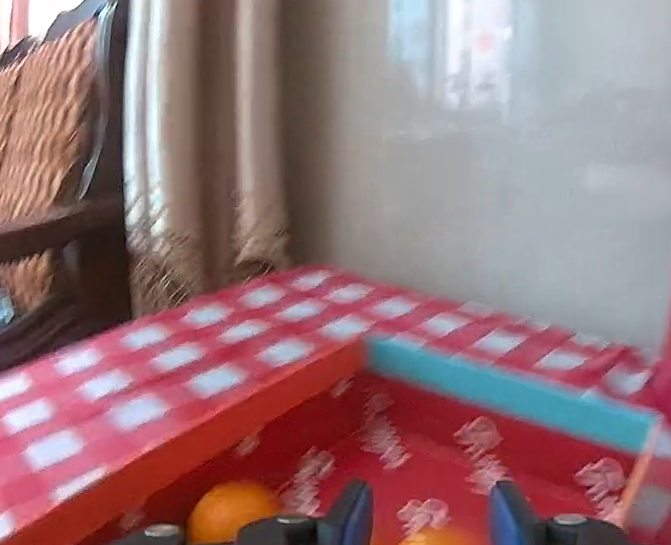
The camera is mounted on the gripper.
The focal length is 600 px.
- What's the distance from my viewpoint to pixel (x=544, y=476)?
- ~27.0cm
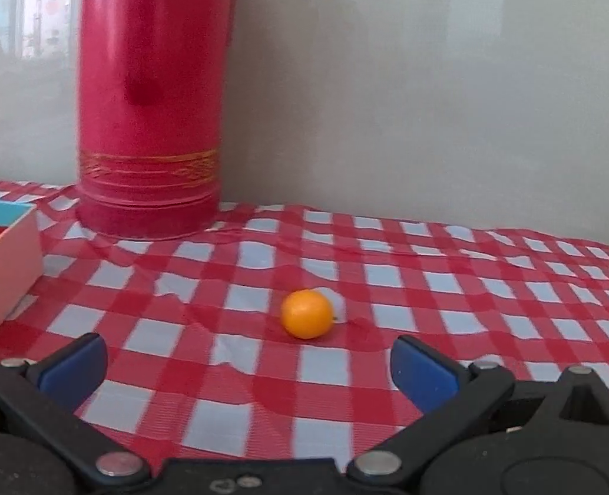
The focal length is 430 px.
- What's the distance from my viewpoint to pixel (x=204, y=40)?
- ~33.4cm
